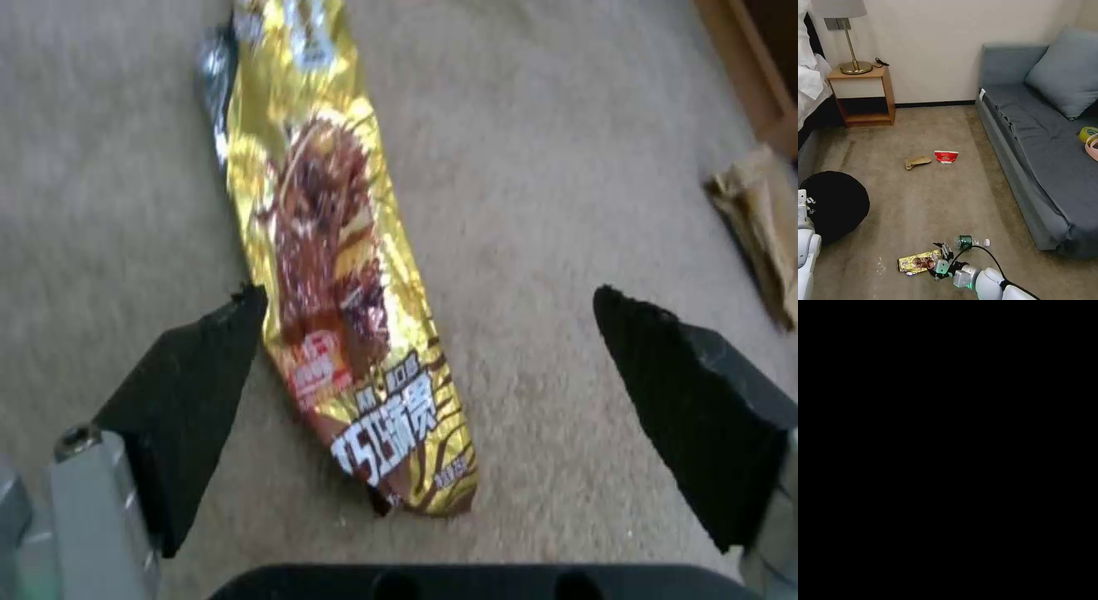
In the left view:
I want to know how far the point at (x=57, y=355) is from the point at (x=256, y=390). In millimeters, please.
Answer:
55 millimeters
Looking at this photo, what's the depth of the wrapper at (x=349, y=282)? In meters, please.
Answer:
0.160 meters
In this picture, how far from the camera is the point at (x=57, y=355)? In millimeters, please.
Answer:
111 millimeters
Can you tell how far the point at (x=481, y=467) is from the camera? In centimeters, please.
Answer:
18.1 centimeters
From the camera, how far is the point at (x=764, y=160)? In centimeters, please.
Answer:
52.6 centimeters
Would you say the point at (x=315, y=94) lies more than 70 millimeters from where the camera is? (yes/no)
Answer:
yes
